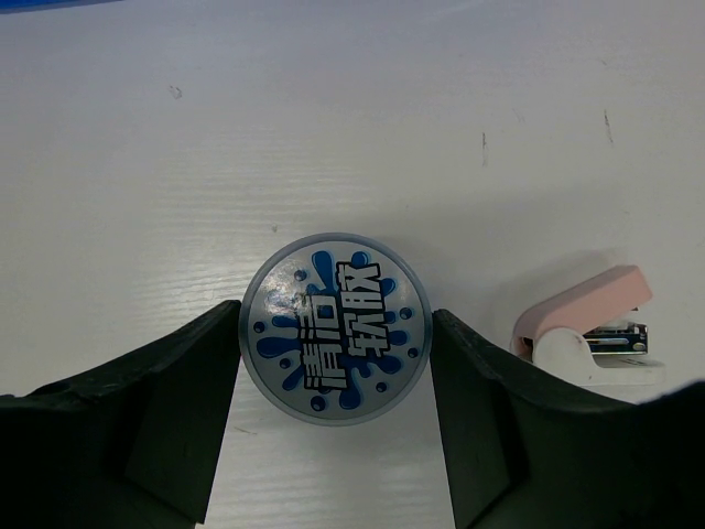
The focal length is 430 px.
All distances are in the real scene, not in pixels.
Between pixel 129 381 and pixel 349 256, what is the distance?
0.080m

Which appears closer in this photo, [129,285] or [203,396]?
[203,396]

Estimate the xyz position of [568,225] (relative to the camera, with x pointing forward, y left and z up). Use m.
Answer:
(0.215, -0.108, 0.022)

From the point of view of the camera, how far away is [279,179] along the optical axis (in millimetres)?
212

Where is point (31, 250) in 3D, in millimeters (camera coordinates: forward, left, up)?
(208, 156, 9)

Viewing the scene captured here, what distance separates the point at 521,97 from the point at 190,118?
16.5 cm

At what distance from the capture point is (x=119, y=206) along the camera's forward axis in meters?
0.209

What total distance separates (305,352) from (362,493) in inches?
4.29

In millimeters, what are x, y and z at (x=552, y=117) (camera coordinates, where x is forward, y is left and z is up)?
(216, -101, 76)

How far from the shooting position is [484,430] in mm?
85

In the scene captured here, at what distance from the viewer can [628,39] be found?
21.8 cm

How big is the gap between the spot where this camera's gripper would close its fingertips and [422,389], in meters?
0.085

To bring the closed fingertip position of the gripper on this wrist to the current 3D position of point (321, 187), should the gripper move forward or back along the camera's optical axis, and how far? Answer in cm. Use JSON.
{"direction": "forward", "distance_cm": 6.3}

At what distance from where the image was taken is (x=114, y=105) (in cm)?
21.0

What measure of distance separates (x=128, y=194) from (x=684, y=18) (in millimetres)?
294

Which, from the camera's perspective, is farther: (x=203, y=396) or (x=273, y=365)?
(x=273, y=365)

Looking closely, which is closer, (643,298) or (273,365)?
(273,365)

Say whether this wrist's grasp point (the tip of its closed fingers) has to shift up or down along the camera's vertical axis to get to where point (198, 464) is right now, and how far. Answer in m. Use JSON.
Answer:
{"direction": "down", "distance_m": 0.033}

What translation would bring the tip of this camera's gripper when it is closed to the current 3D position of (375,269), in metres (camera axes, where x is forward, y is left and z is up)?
(-0.006, -0.014, 0.016)

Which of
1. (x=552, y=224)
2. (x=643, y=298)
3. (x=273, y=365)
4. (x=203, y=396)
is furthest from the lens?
(x=552, y=224)

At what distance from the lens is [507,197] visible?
8.44 inches

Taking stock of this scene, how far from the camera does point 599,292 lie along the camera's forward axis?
0.192m

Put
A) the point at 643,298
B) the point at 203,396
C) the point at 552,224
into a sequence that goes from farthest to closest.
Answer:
the point at 552,224 → the point at 643,298 → the point at 203,396

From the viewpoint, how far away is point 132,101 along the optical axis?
0.691 ft

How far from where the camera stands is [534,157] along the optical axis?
0.706 feet

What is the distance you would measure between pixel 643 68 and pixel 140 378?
0.864ft
